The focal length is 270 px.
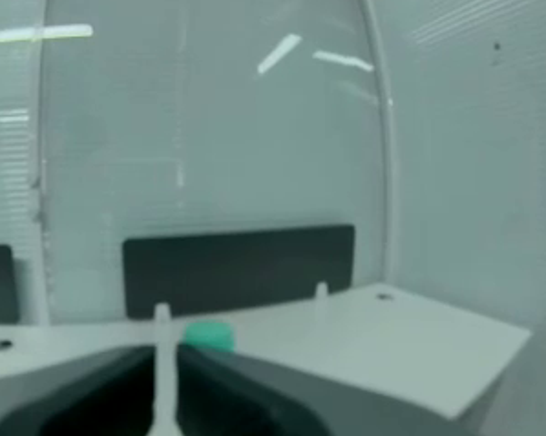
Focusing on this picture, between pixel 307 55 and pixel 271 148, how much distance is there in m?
0.41

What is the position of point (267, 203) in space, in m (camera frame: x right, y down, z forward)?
(-0.016, -0.047, 0.913)

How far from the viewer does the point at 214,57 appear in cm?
79.5

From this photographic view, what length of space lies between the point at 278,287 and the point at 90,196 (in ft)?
2.13

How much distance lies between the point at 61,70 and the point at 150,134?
33.4cm

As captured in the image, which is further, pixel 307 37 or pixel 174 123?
pixel 307 37

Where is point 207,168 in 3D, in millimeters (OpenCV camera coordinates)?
(-189, -149, 802)

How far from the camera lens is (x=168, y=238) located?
71.3 cm

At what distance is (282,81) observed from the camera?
924mm

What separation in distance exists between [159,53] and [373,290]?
3.679ft

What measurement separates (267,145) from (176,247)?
442 mm

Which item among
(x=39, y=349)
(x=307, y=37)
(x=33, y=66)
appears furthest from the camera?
(x=307, y=37)

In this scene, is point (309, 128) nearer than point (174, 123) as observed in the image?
No

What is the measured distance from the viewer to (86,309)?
2.091ft

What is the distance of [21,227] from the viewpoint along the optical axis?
0.52 meters

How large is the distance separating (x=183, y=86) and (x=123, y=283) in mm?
612

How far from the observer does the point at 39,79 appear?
519mm

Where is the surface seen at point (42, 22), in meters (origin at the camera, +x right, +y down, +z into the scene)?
(-0.617, -0.605, 0.506)

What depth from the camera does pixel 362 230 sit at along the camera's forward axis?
3.748ft

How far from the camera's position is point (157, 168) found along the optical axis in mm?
725

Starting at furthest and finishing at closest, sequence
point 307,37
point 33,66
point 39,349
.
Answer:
point 307,37, point 33,66, point 39,349

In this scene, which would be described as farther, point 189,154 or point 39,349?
point 189,154

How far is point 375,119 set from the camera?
3.807 feet
